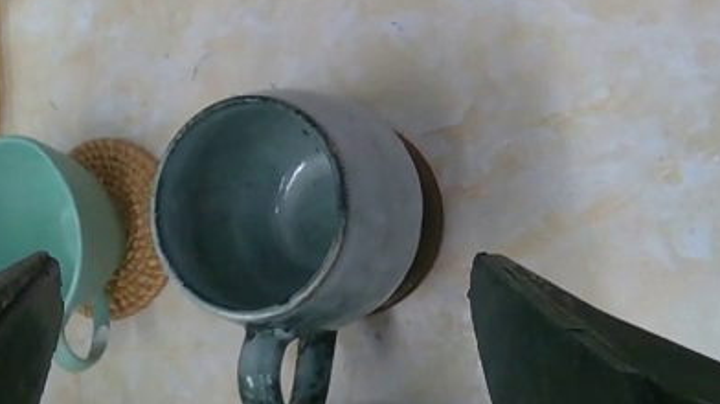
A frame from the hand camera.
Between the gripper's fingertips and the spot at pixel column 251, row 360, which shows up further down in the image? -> the spot at pixel column 251, row 360
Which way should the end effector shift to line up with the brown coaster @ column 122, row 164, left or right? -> left
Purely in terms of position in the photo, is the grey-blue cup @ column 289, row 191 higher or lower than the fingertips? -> higher
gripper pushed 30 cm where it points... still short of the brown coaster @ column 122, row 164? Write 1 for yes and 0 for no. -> 0
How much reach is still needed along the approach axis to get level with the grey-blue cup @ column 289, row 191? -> 12.4 cm
